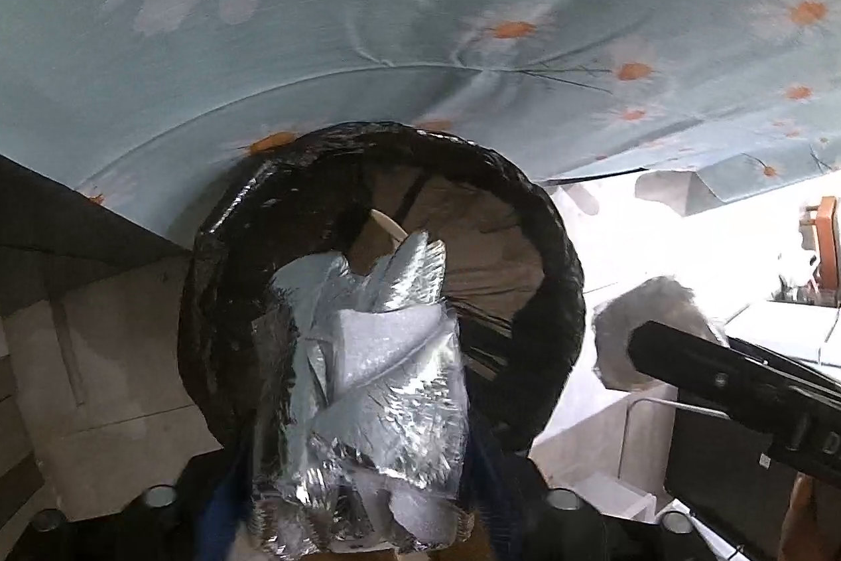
Q: Starting at the camera, which would the arm touch after the shorter straight move, the black liner or the crumpled silver foil wrapper?
A: the crumpled silver foil wrapper
Q: To lose sight of the black liner as quickly as possible by panning, which way should the camera go, left or right?
A: left
Q: Viewing this image upside down (turned, not mirrored), which side of the crumpled silver foil wrapper is the black liner on, left or right?
A: left
Q: Which has less clearance from the photo's bottom edge, the crumpled silver foil wrapper or the black liner?
A: the crumpled silver foil wrapper
